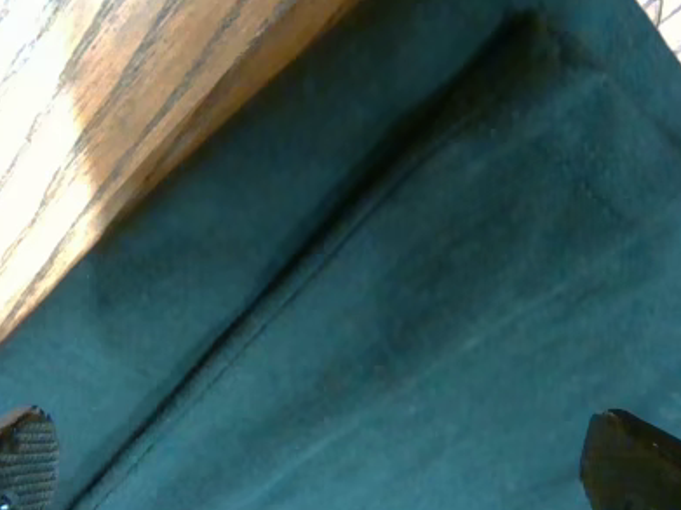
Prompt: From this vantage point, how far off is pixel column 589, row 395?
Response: 19.0 cm

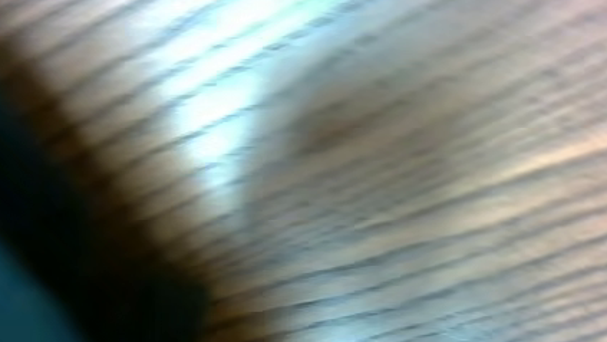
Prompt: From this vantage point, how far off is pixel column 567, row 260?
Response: 14.3 cm

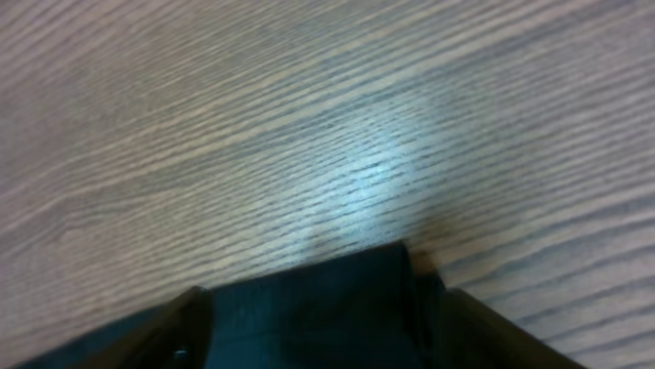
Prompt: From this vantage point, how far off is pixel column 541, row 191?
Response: 14.6 cm

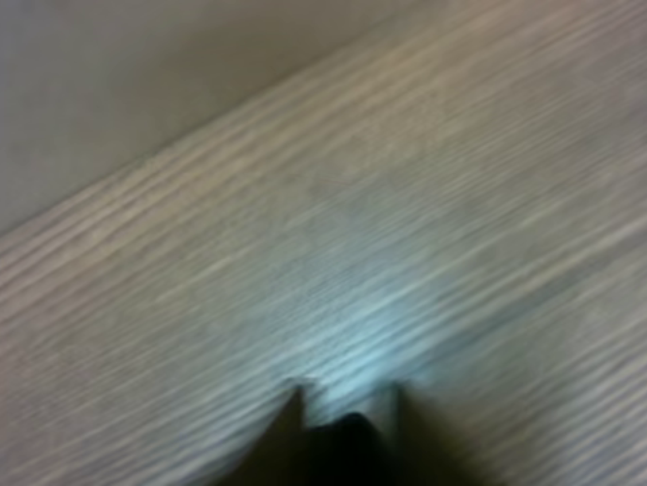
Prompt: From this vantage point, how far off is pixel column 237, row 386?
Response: 20.0 cm

